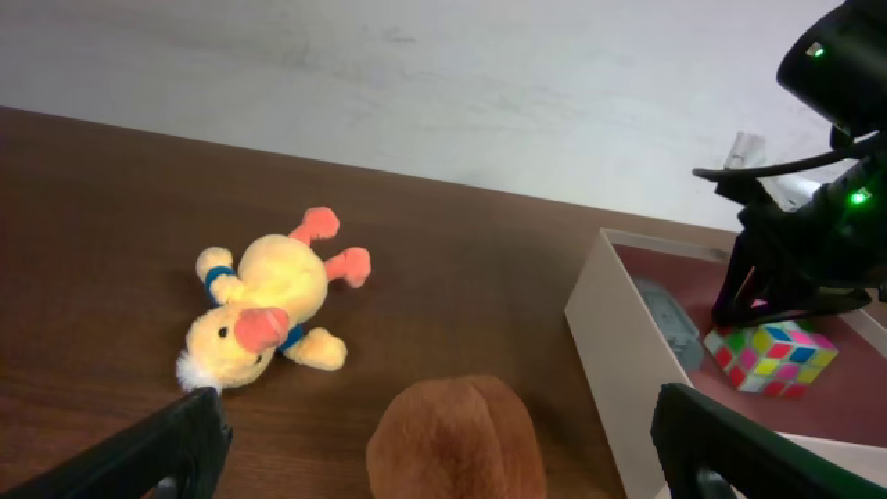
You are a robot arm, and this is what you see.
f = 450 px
Sweeping the gripper from the image's left edge toward its right edge, which object does it meet first, the cube at 771,355 or the brown plush at 451,449?
The brown plush
After the wrist spins the camera half a turn around its viewing axis, where would the brown plush at 451,449 be relative to the cube at 771,355: left or right?
Right
If a point cloud filter discards everything nearer than a cutoff distance, which of the brown plush at 451,449 or the cube at 771,355 could survive while the other is cut?
The cube
